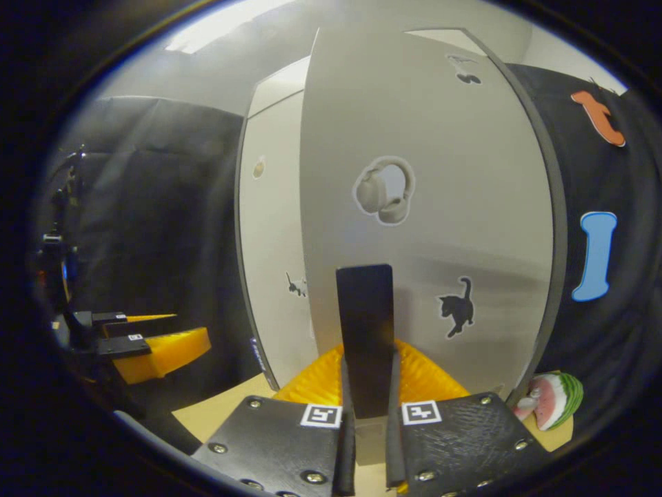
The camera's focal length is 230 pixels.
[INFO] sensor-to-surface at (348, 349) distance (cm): 12.4
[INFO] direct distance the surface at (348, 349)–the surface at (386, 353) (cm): 2.4
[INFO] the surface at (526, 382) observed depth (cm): 12.9
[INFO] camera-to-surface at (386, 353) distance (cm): 12.1
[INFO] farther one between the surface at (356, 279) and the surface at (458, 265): surface at (458, 265)
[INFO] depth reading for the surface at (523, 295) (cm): 14.0
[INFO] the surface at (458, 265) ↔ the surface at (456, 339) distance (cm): 7.6
